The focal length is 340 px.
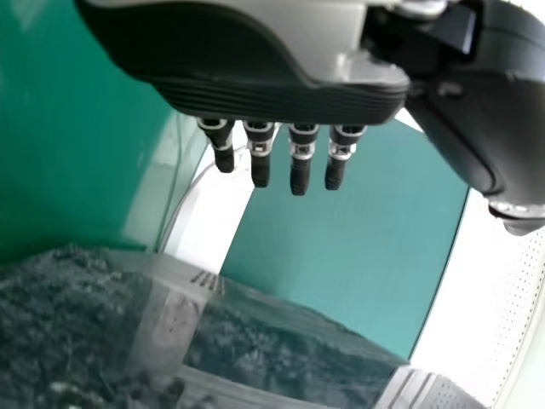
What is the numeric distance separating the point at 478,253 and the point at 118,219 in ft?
2.569

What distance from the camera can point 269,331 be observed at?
0.592 ft

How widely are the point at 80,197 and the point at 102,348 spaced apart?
14.0cm

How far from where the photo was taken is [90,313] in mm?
117

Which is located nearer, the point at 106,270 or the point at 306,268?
the point at 106,270

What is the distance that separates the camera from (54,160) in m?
0.159

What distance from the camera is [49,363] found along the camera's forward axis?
0.252ft

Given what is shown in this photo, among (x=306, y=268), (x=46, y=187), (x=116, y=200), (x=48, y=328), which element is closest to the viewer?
(x=48, y=328)

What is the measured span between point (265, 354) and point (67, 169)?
156mm

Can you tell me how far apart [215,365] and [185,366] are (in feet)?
0.046

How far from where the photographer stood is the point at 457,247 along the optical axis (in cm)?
70.8

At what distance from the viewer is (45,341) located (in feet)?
0.279

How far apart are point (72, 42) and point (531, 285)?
109.1 cm

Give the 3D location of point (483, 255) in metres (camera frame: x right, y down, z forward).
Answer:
(0.510, 0.153, 0.722)

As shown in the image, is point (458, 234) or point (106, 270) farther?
point (458, 234)

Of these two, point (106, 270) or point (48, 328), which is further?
point (106, 270)

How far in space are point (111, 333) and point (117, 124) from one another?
16.6 centimetres

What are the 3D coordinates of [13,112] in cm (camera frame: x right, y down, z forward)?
(-11.6, -3.6, 11.1)

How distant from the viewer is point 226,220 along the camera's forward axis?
2.020 feet

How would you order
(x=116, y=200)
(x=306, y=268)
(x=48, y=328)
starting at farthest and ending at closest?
1. (x=306, y=268)
2. (x=116, y=200)
3. (x=48, y=328)

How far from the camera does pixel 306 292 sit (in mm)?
639

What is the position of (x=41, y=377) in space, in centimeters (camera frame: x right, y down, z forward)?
(-6.8, 5.2, 6.9)

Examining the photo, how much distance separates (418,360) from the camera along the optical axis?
681 millimetres
